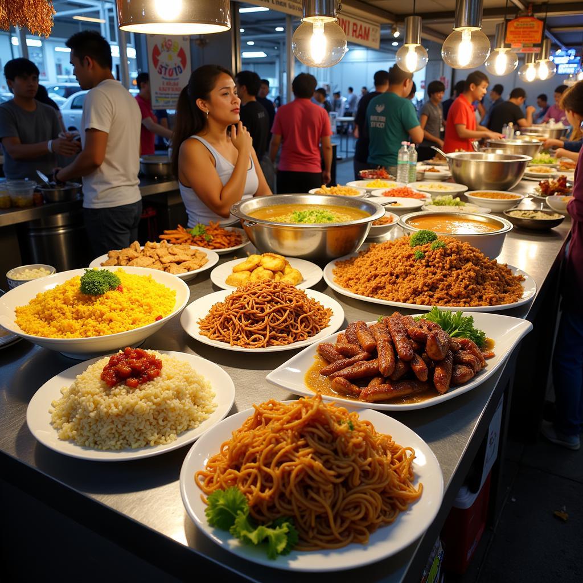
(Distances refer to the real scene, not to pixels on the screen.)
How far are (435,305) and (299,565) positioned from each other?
47.3 inches

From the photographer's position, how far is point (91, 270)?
1638mm

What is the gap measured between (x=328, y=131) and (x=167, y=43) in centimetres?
285

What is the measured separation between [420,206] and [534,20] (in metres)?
4.78

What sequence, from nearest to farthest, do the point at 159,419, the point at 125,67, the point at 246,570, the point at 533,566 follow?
the point at 246,570
the point at 159,419
the point at 533,566
the point at 125,67

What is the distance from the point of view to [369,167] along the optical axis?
6.79 metres

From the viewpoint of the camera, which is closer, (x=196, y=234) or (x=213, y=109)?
(x=196, y=234)

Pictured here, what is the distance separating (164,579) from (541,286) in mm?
1853

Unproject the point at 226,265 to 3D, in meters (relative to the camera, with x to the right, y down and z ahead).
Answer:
(-0.29, -0.12, 2.25)

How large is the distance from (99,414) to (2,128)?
452 cm

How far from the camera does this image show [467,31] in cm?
376

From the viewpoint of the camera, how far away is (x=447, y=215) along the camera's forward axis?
2.73 m

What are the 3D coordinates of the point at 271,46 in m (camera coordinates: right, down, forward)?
(-0.77, -9.55, 19.33)

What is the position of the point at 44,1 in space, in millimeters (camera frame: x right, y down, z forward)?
(-1038, -1217, 2086)

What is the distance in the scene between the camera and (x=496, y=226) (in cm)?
252

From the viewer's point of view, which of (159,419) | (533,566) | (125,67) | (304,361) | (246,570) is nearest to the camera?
(246,570)

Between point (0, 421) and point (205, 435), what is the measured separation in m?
0.60

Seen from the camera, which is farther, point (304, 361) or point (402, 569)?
point (304, 361)

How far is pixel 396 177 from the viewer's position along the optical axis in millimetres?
4902

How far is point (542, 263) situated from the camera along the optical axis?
254 cm

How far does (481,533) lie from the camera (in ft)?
7.38

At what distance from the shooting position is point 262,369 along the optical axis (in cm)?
154

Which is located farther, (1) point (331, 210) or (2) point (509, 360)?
(1) point (331, 210)
